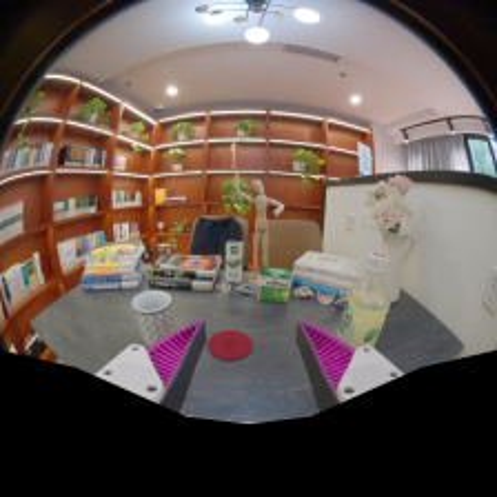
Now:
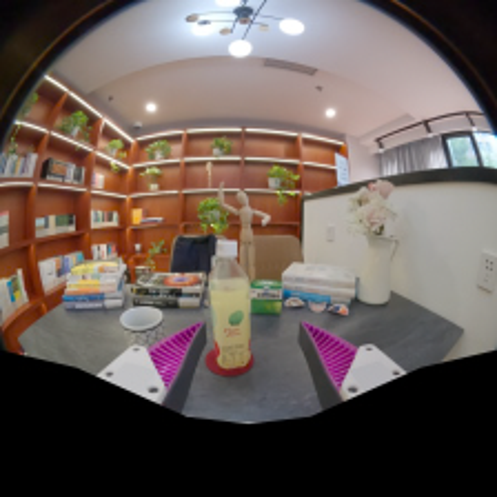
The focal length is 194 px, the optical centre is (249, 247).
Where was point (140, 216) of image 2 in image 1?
[164, 195]
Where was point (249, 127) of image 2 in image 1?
[274, 110]
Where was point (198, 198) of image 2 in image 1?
[222, 178]
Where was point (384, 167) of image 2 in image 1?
[409, 159]
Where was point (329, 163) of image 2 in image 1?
[354, 150]
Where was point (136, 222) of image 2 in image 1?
[159, 202]
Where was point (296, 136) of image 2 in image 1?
[321, 121]
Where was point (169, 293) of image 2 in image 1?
[184, 276]
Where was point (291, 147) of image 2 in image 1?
[317, 131]
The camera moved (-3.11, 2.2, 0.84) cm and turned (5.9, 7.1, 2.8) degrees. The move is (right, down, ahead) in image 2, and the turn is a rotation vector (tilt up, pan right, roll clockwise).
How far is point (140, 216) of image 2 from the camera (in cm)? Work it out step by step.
In image 1: (164, 195)
Lens distortion: too large to triangulate
Depth by eye ≈ 237.0 cm
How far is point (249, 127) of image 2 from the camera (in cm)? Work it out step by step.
In image 1: (274, 110)
Lens distortion: too large to triangulate
Depth by eye ≈ 226.5 cm
